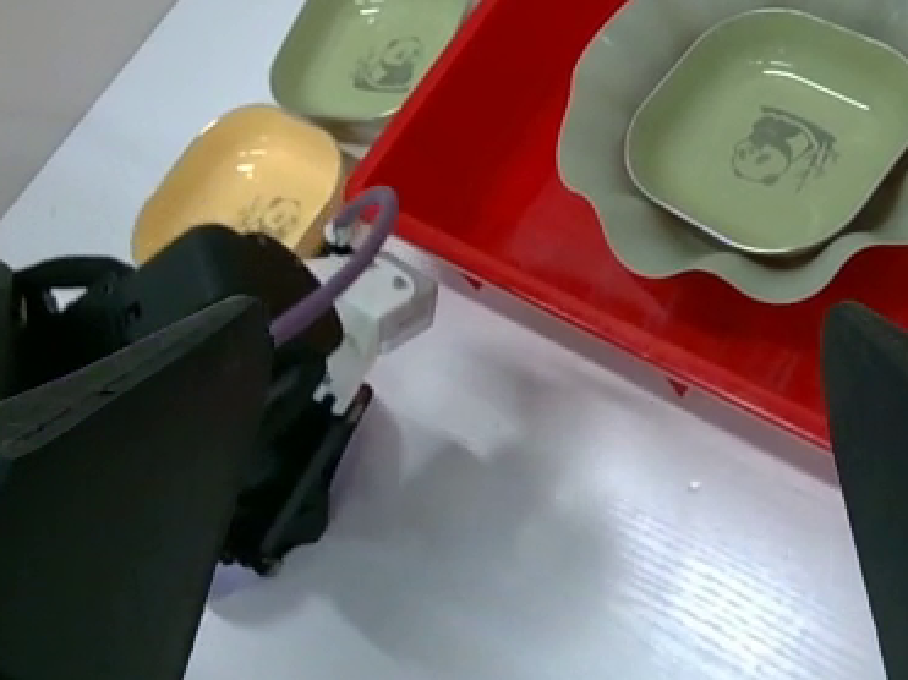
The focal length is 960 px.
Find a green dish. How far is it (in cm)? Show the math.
Location: (781, 121)
Edges: (698, 228), (848, 29)
Size in the image = √((848 − 698)² + (228 − 29)²) = 249 px
Physical size ≈ 14.0 cm
Depth = focal length × physical size ÷ size in the image = 960 × 14.0 ÷ 249 = 54.0 cm
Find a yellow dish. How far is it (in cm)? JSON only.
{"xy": [258, 170], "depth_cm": 68.7}
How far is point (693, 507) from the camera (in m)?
0.48
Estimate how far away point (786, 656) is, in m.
0.43
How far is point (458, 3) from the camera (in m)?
0.69
